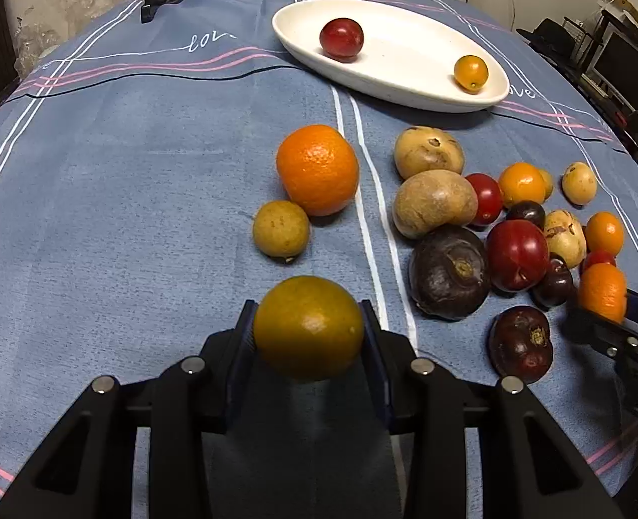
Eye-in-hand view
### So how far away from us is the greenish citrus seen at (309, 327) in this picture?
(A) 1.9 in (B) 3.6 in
B

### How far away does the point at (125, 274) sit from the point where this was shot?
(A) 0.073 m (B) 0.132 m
B

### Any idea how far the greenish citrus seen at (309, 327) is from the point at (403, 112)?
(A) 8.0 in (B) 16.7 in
A

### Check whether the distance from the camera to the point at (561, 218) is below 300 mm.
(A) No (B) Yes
B

